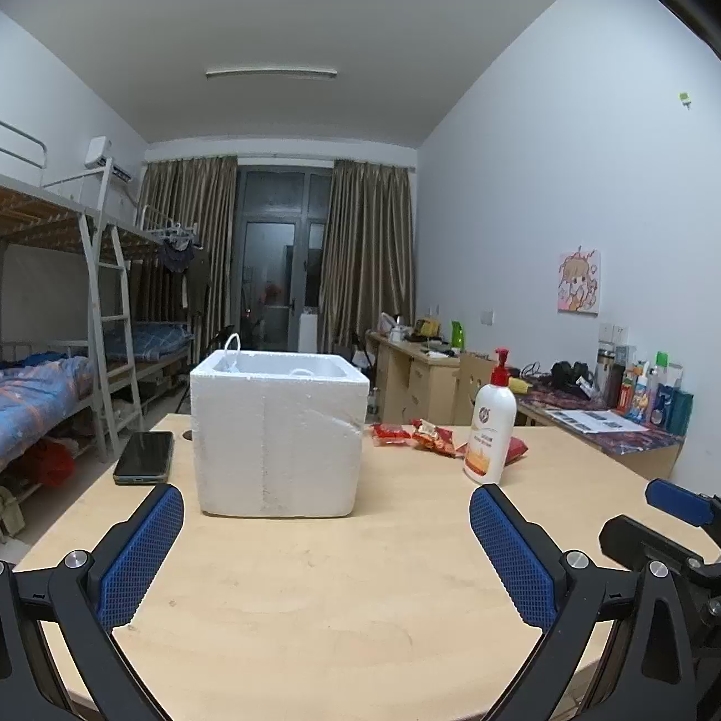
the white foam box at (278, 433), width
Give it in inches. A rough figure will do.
7 in
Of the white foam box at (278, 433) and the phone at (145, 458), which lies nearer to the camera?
the white foam box
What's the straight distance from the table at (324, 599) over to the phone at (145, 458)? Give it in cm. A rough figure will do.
33 cm
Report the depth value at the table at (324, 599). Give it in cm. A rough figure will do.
25 cm
